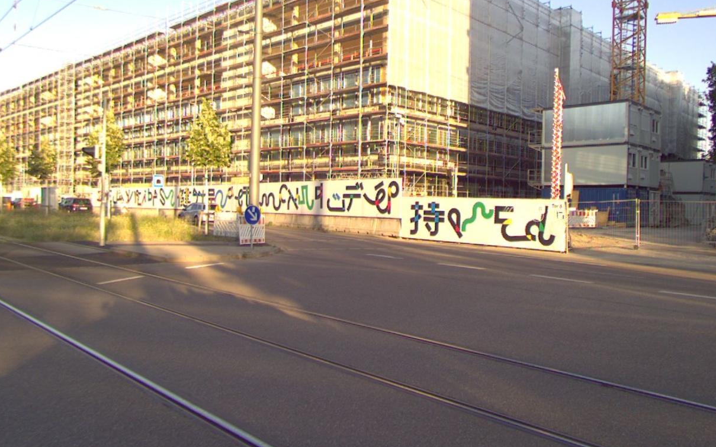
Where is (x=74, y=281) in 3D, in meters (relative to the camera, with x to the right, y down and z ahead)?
(-5.00, 0.98, 10.13)

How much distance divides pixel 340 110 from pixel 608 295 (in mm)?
39176

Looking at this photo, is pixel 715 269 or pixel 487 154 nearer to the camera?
pixel 715 269

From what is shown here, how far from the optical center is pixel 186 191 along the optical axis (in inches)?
2006

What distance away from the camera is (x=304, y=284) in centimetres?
1070

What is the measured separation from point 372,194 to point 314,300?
23293 mm

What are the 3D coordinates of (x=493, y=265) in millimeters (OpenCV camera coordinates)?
(3607, 1068, 15997)

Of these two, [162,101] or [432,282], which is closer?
[432,282]

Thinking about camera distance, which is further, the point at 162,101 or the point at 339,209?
the point at 162,101

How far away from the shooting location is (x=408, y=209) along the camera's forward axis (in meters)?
29.8

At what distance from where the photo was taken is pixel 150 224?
25844 mm

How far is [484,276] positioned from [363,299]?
15.8 ft

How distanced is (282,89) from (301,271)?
4654 cm

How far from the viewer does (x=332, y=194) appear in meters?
34.6

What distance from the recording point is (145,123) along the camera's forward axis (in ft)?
226

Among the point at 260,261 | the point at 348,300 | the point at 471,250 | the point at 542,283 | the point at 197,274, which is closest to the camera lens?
the point at 348,300

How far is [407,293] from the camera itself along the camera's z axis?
9.86 meters

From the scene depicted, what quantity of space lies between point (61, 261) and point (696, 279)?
48.6ft

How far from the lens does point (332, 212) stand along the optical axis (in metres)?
34.8

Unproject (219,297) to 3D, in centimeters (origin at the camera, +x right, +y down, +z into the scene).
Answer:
(-209, 107, 875)

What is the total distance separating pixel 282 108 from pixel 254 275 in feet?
158

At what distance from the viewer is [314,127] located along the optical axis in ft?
164

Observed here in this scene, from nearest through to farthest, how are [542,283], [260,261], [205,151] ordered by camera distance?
[542,283]
[260,261]
[205,151]
